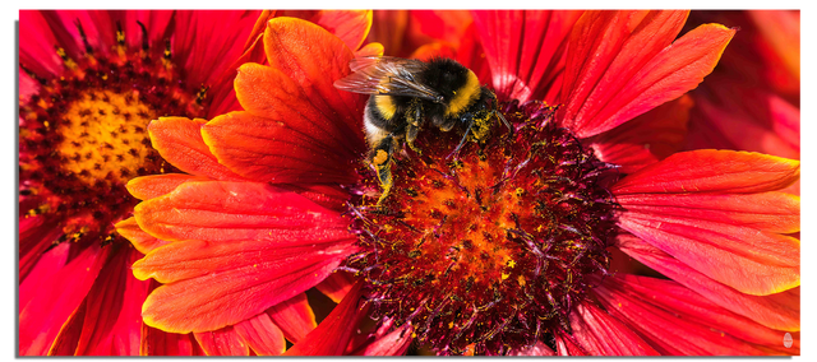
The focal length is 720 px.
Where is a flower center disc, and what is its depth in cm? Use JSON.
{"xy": [488, 233], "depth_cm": 7.7}
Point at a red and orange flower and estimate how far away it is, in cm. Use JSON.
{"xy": [479, 207], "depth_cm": 7.7}
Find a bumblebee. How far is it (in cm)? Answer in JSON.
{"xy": [416, 103], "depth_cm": 7.4}
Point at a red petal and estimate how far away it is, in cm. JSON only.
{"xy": [232, 251], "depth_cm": 7.7}
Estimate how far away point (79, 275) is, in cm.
8.4
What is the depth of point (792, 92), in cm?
8.9
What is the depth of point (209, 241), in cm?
7.6
